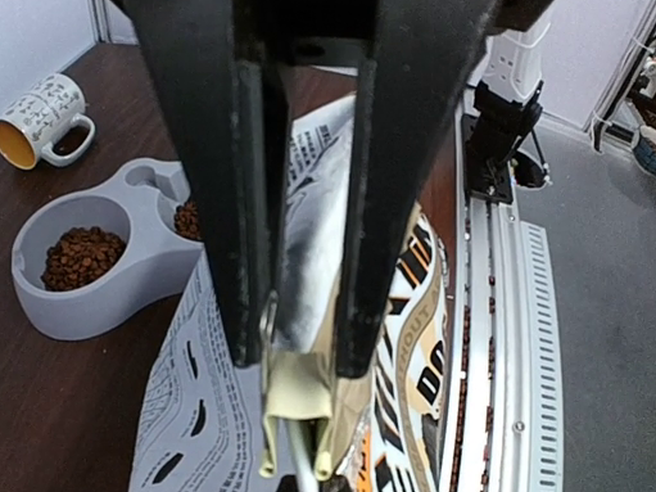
How much distance separates the camera from the spot at pixel (308, 45)? Report lengths in cm.
9.7 cm.

In three-dimensional space, how far apart are the spot at pixel (467, 371) and the spot at pixel (39, 442)? Report lengths in cm.
40.3 cm.

Along the viewing direction, how far away is the spot at pixel (82, 152)? Report lengths in cm.
50.8 cm.

camera-to-spot at pixel (541, 130) minus camera-to-spot at pixel (39, 442)? Report lengths in cm.
40.9 cm.

Tell me how far into the scene the spot at pixel (601, 104) sits, measured from the camera. Report lengths in cm.
67.9 cm.

